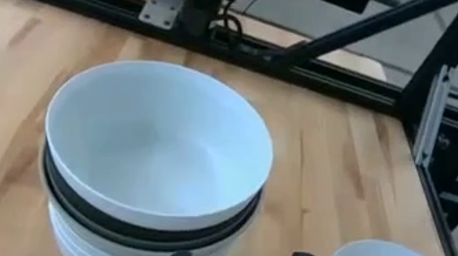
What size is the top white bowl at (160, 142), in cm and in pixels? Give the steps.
Actual span ≈ 15.4 cm
Opposite edges: (50, 145), (271, 145)
Apparent span = 271 - 50 = 221 px
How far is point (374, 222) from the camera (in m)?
0.53
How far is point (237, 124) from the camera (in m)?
0.36
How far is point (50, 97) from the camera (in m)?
0.52
